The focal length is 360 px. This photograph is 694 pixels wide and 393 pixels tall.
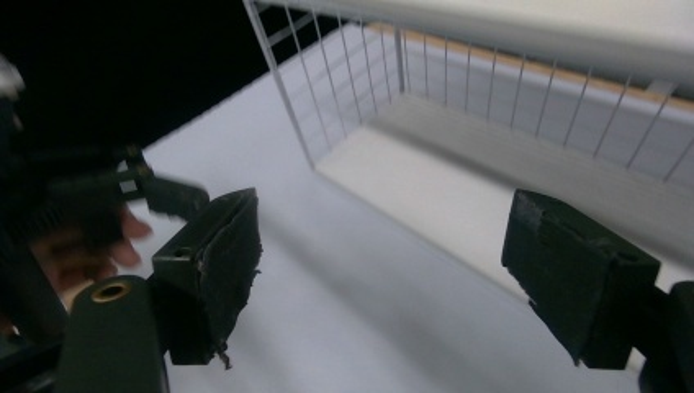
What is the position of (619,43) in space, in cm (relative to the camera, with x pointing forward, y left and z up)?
(11.4, -8.8, 4.9)

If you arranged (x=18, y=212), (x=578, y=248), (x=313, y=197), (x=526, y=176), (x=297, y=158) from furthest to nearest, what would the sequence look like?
(x=297, y=158) > (x=313, y=197) > (x=526, y=176) > (x=18, y=212) > (x=578, y=248)

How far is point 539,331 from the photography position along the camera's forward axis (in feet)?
0.80

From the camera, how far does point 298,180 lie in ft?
1.26

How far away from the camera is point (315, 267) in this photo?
1.015ft

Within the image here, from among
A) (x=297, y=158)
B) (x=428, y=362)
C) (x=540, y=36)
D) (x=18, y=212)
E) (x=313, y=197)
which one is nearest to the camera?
(x=540, y=36)

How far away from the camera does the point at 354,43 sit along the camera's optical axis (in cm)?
55.8

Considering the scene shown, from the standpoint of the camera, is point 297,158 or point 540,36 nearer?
point 540,36

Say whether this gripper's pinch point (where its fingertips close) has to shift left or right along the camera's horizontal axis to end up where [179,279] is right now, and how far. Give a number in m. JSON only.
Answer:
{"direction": "left", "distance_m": 0.039}

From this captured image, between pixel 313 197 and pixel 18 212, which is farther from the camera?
pixel 313 197

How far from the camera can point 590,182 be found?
0.968 feet

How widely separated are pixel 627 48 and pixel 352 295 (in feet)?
0.76

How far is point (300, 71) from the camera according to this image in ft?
1.75

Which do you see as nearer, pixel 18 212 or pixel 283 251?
pixel 18 212

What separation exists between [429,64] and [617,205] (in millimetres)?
292

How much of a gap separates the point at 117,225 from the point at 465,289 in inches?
9.45

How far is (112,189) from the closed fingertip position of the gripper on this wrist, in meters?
0.15

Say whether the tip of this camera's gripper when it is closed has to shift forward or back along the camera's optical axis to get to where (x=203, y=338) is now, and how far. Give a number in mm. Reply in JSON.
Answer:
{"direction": "back", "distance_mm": 44}

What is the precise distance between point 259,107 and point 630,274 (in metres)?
0.48

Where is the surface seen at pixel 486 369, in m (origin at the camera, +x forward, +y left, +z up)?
(0.234, -0.093, -0.115)

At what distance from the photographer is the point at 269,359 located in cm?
26.5

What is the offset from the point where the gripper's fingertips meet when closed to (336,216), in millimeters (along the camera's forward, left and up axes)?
(229, 18, -13)

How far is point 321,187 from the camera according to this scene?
0.37 metres

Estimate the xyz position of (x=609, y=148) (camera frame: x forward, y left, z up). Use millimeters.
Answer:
(325, -242, 44)

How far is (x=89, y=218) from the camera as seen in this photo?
19.6cm

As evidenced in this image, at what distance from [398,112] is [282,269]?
0.712ft
